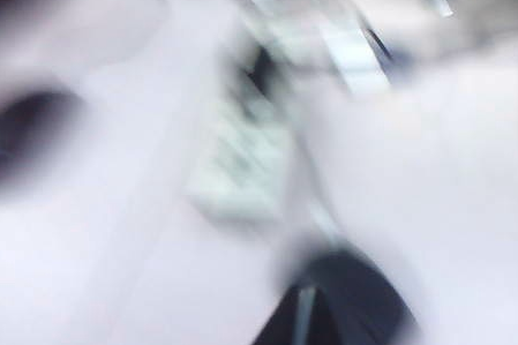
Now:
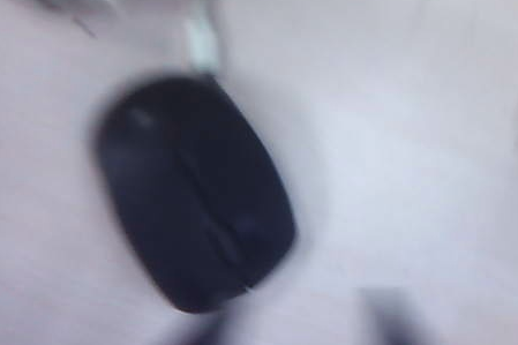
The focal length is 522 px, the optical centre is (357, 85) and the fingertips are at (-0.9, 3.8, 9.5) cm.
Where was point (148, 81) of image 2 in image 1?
[308, 262]
